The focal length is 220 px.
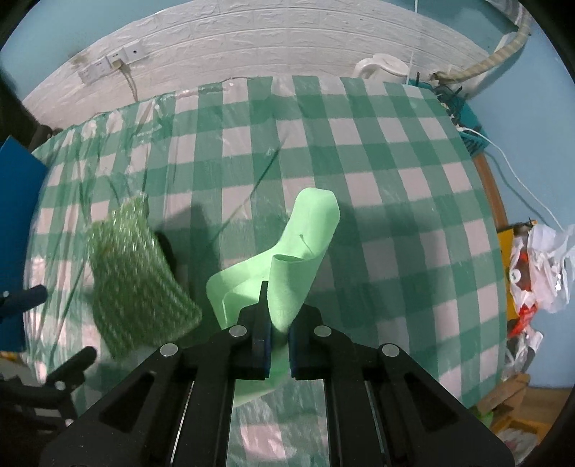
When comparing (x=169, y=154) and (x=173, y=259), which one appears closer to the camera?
(x=173, y=259)

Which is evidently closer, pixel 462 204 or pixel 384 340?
pixel 384 340

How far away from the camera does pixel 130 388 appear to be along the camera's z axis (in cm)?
4.3

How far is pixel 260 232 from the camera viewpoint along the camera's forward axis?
18.7cm

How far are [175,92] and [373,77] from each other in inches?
21.68

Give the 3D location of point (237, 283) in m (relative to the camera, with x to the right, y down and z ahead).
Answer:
(-0.026, 0.033, 0.140)

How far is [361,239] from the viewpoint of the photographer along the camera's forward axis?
18.1cm

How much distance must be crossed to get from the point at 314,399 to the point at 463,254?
190 mm

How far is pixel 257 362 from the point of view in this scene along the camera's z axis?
0.065 metres

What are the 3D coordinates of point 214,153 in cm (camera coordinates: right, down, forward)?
(-6.4, -7.9, 20.7)

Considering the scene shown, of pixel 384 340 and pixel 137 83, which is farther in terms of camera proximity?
pixel 137 83

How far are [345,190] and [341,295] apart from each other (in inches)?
3.67

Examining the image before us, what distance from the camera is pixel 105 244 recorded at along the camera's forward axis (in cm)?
12.5

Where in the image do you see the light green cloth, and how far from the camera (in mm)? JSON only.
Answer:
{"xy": [288, 280], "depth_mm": 90}

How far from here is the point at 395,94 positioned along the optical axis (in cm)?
21.3

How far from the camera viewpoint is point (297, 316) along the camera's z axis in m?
0.088

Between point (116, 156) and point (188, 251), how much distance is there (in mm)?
161

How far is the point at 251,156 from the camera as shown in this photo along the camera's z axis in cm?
20.6
